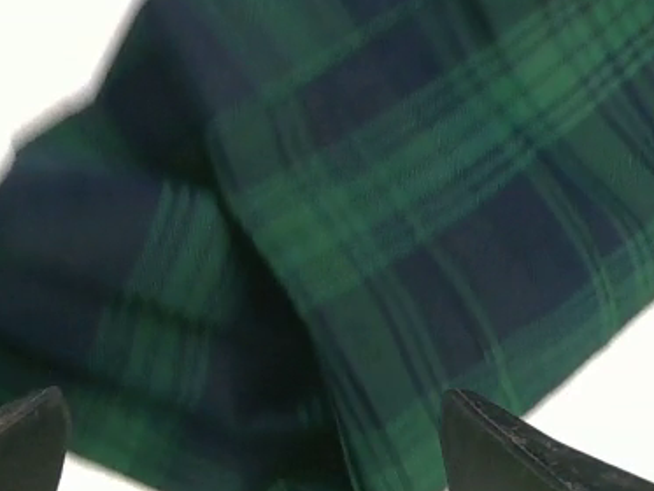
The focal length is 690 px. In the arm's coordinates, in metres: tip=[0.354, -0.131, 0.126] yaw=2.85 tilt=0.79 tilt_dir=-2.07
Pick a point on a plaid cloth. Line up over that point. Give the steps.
Plaid cloth: at (400, 146)
Where the gripper would land: (212, 346)
Gap right in the picture ≈ 0.057 m
Gap up in the picture ≈ 0.063 m
Picture right, in the arm's axes = (cos(yaw), sin(yaw)) = (cos(2.85), sin(2.85)) = (-0.958, 0.287)
Picture up, in the arm's axes = (-sin(yaw), cos(yaw)) = (-0.287, -0.958)
Move = gap right × picture right + gap up × picture up = 0.057 × (-0.958, 0.287) + 0.063 × (-0.287, -0.958) = (-0.073, -0.044) m
Goal = tip + move = (0.354, -0.131) + (-0.073, -0.044) = (0.281, -0.175) m
Distance to move = √((-0.073)² + (-0.044)²) = 0.085 m
Lined up already (within 0.02 m)? 0.085 ≥ 0.02, so no
